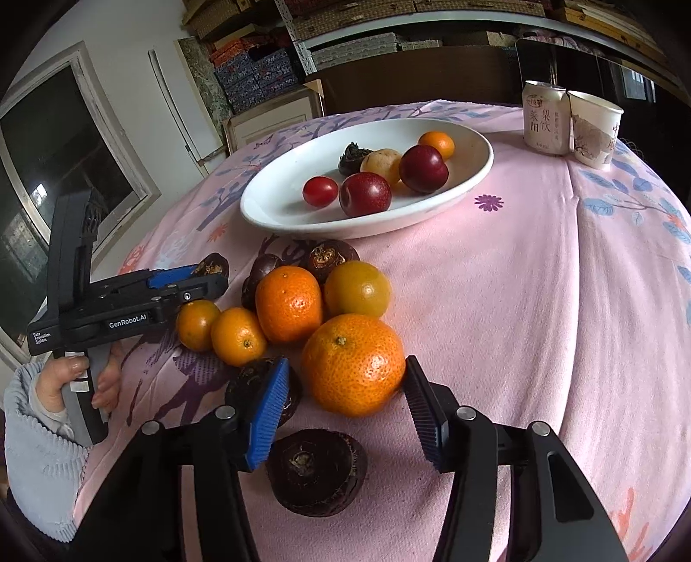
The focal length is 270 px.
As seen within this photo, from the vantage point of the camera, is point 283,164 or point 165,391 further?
point 283,164

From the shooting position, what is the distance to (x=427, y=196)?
20.6cm

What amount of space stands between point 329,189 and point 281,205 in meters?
0.066

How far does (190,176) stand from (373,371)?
155.8 cm

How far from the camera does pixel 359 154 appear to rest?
244 millimetres

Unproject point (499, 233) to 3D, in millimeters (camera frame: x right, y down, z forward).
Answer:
(110, -44, 167)

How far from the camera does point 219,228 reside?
0.304 m

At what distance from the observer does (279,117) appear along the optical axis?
107.9 centimetres

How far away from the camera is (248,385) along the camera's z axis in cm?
12.1

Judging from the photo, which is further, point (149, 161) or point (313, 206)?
point (149, 161)

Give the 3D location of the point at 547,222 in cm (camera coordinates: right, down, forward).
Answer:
(15.4, -5.6, 15.7)

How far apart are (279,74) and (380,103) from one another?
0.599 m

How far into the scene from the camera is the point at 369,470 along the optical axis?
3.98 inches

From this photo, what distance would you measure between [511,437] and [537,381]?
0.170ft

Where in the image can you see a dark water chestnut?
(317, 471)

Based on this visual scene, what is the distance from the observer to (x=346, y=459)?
3.53 inches

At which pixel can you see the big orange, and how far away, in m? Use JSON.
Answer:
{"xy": [352, 364], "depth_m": 0.099}

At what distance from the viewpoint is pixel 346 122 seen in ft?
1.475

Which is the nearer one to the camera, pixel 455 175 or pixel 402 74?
pixel 455 175
